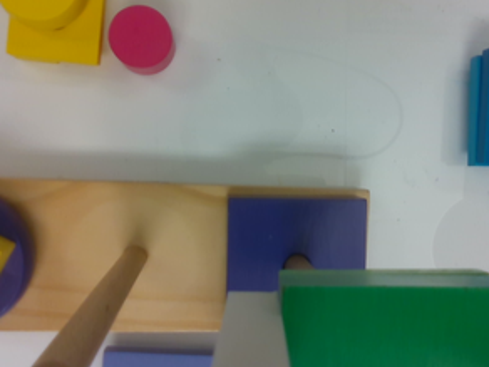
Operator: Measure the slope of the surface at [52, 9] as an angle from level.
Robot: 3°
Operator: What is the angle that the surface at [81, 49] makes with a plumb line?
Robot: 84°
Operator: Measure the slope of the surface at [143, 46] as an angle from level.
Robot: 4°
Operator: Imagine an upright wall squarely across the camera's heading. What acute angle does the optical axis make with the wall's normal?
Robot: 86°
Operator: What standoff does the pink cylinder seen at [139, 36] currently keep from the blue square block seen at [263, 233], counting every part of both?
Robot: 8.4 cm
